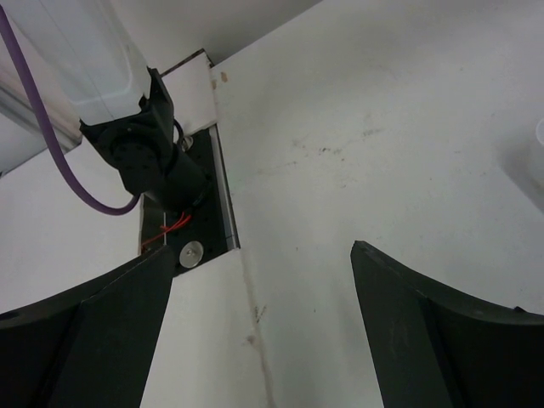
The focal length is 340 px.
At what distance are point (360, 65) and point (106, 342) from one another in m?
0.39

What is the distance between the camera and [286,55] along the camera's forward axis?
463 millimetres

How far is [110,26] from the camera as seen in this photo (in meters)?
0.23

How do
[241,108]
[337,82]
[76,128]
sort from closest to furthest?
[337,82], [241,108], [76,128]

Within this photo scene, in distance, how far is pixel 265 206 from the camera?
0.34m

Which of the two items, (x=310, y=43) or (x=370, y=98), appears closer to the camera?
(x=370, y=98)

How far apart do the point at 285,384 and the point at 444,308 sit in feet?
0.69

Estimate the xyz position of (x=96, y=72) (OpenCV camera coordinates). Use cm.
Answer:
(-13.1, -9.9, 24.4)

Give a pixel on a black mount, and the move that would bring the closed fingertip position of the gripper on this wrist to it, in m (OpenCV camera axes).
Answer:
(157,166), offset (-0.101, -0.057, 0.157)

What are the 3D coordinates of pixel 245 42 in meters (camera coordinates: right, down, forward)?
(-0.049, -0.289, 0.582)

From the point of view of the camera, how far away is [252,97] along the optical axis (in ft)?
1.47

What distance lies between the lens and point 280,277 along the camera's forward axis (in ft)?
0.97

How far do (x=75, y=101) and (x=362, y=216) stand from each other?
0.823ft

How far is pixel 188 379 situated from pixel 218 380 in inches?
1.22

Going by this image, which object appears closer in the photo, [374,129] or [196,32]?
[374,129]

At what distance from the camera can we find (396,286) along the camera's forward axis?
9.4 cm

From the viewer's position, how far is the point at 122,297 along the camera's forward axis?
0.10 metres

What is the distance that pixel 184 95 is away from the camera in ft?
1.72
